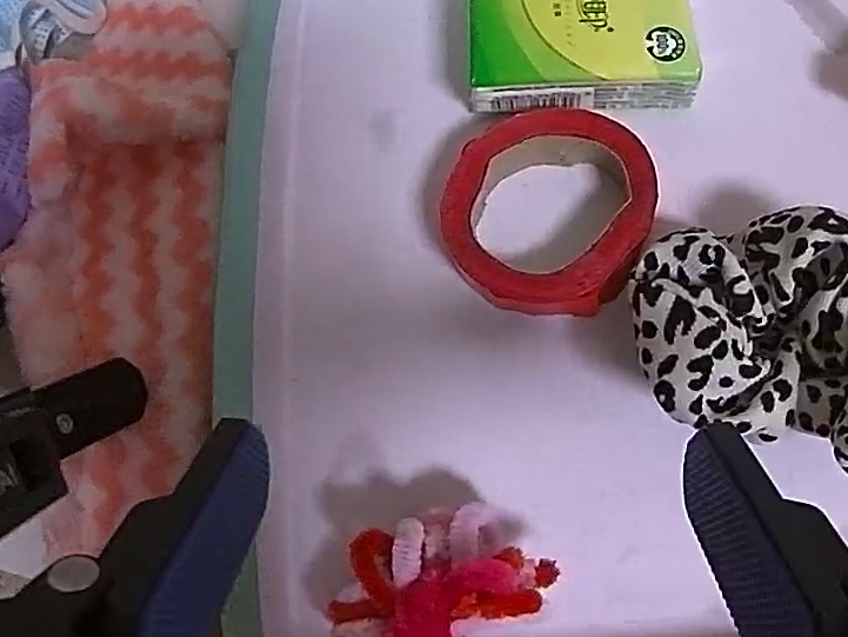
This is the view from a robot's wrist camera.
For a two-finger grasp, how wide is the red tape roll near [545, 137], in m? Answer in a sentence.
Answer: Side to side, the width of the red tape roll near [545, 137] is about 0.053 m.
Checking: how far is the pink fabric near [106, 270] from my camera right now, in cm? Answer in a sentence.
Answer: Relative to the camera, the pink fabric near [106, 270] sits at a depth of 19.8 cm.
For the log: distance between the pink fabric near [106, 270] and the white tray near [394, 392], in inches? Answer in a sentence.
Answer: The straight-line distance between the pink fabric near [106, 270] and the white tray near [394, 392] is 3.7 in.
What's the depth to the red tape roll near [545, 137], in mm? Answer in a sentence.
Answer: In camera coordinates, the red tape roll near [545, 137] has a depth of 191 mm.
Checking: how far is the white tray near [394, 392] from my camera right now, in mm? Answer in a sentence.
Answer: Seen from the camera, the white tray near [394, 392] lies at a depth of 187 mm.
